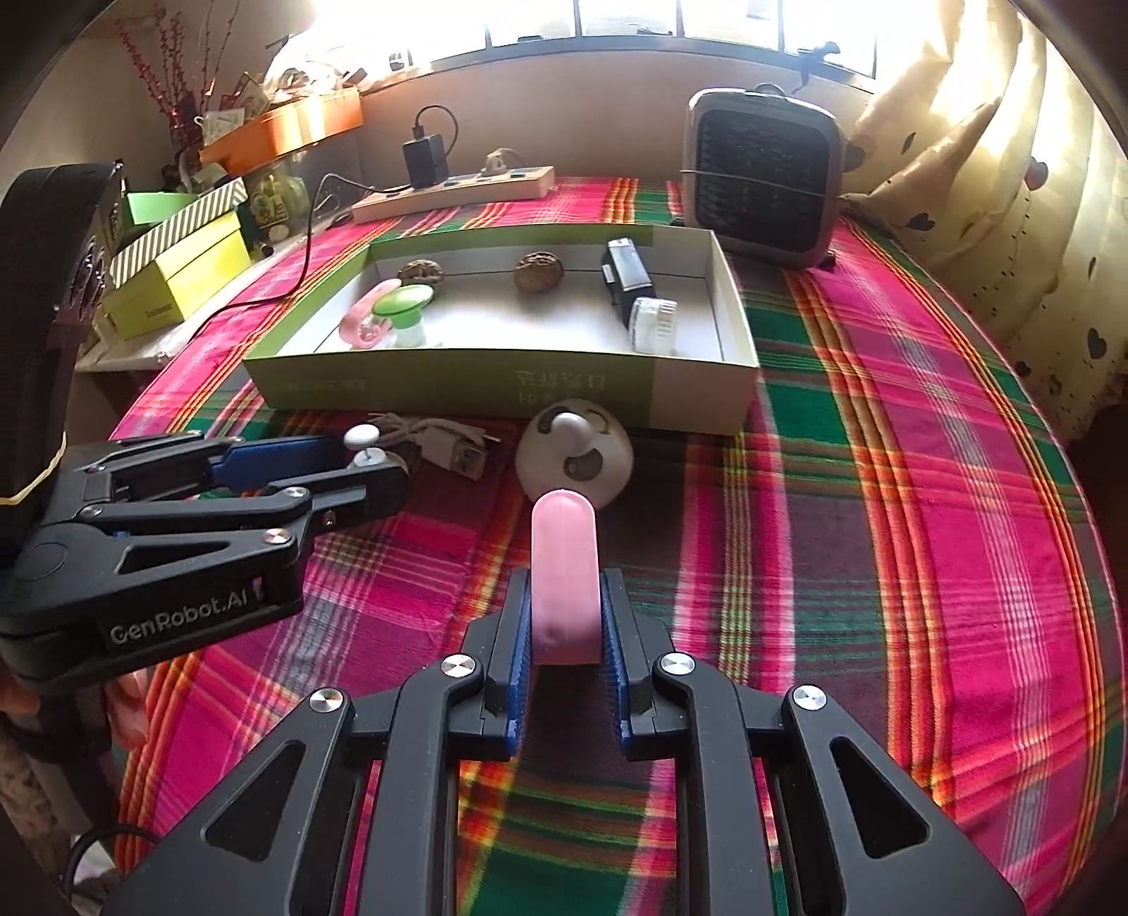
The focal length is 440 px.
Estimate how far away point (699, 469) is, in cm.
15.6
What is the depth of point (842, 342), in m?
0.21
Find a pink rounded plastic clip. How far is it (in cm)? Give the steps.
Position in the image: (565, 564)
Endpoints: (562, 489), (567, 664)
Apparent span = √((567 - 562)² + (664 - 489)²) = 175 px
Real span ≈ 4.7 cm
Distance = focal length · real span / apparent span = 440 · 4.7 / 175 = 11.8 cm
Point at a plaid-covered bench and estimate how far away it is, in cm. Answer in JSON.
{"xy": [917, 494], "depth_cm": 13.8}
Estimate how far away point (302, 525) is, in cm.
9.5
